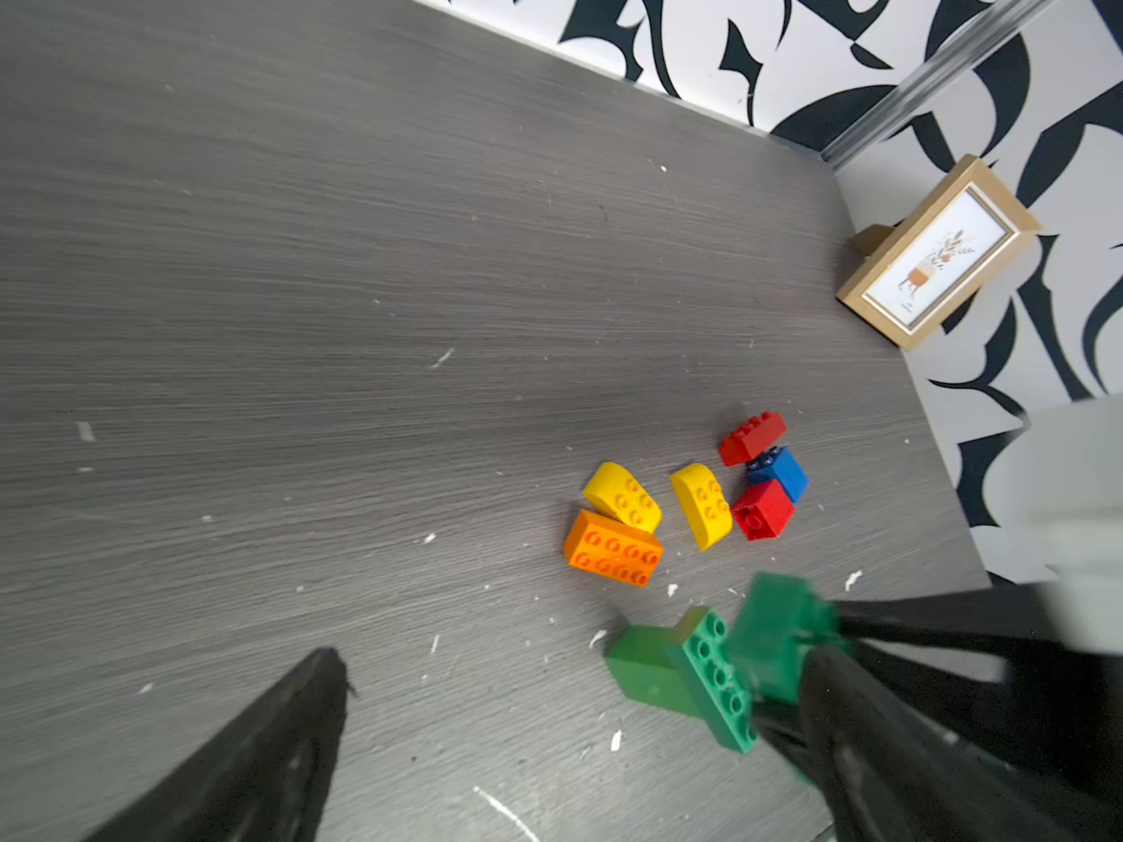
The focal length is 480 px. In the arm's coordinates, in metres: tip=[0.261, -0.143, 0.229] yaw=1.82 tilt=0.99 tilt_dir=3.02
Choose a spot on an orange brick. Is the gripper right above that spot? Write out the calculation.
Orange brick: at (606, 547)
Spot straight below the gripper: (381, 653)
Offset right in the image ≈ 0.133 m
Offset up in the image ≈ 0.060 m
Image right, in the arm's axes = (cos(yaw), sin(yaw)) = (cos(1.82), sin(1.82)) = (-0.247, 0.969)
Image up, in the arm's axes = (-sin(yaw), cos(yaw)) = (-0.969, -0.247)
Move = offset right * image right + offset up * image up = 0.133 * (-0.247, 0.969) + 0.060 * (-0.969, -0.247) = (-0.091, 0.114) m
New position = tip + move = (0.261, -0.143) + (-0.091, 0.114) = (0.170, -0.029) m
Distance to move = sqrt((-0.091)^2 + 0.114^2) = 0.146 m
Lined up (within 0.02 m)? 0.146 >= 0.02, so no
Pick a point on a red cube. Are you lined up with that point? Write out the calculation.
Red cube: at (762, 512)
Spot straight below the gripper: (381, 653)
Offset right in the image ≈ 0.287 m
Offset up in the image ≈ 0.098 m
Image right, in the arm's axes = (cos(yaw), sin(yaw)) = (cos(1.82), sin(1.82)) = (-0.247, 0.969)
Image up, in the arm's axes = (-sin(yaw), cos(yaw)) = (-0.969, -0.247)
Move = offset right * image right + offset up * image up = 0.287 * (-0.247, 0.969) + 0.098 * (-0.969, -0.247) = (-0.166, 0.254) m
New position = tip + move = (0.261, -0.143) + (-0.166, 0.254) = (0.095, 0.111) m
Distance to move = sqrt((-0.166)^2 + 0.254^2) = 0.303 m
Lined up (within 0.02 m)? 0.303 >= 0.02, so no
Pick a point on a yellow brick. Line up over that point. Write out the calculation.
Yellow brick: at (616, 494)
Spot straight below the gripper: (381, 653)
Offset right in the image ≈ 0.148 m
Offset up in the image ≈ 0.099 m
Image right, in the arm's axes = (cos(yaw), sin(yaw)) = (cos(1.82), sin(1.82)) = (-0.247, 0.969)
Image up, in the arm's axes = (-sin(yaw), cos(yaw)) = (-0.969, -0.247)
Move = offset right * image right + offset up * image up = 0.148 * (-0.247, 0.969) + 0.099 * (-0.969, -0.247) = (-0.132, 0.119) m
New position = tip + move = (0.261, -0.143) + (-0.132, 0.119) = (0.129, -0.024) m
Distance to move = sqrt((-0.132)^2 + 0.119^2) = 0.178 m
Lined up before moving (within 0.02 m)? 0.178 >= 0.02, so no
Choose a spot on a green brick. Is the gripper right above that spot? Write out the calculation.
Green brick: at (649, 680)
Spot straight below the gripper: (381, 653)
Offset right in the image ≈ 0.153 m
Offset up in the image ≈ -0.015 m
Image right, in the arm's axes = (cos(yaw), sin(yaw)) = (cos(1.82), sin(1.82)) = (-0.247, 0.969)
Image up, in the arm's axes = (-sin(yaw), cos(yaw)) = (-0.969, -0.247)
Move = offset right * image right + offset up * image up = 0.153 * (-0.247, 0.969) + (-0.015) * (-0.969, -0.247) = (-0.023, 0.152) m
New position = tip + move = (0.261, -0.143) + (-0.023, 0.152) = (0.238, 0.009) m
Distance to move = sqrt((-0.023)^2 + 0.152^2) = 0.154 m
Lined up (within 0.02 m)? 0.154 >= 0.02, so no
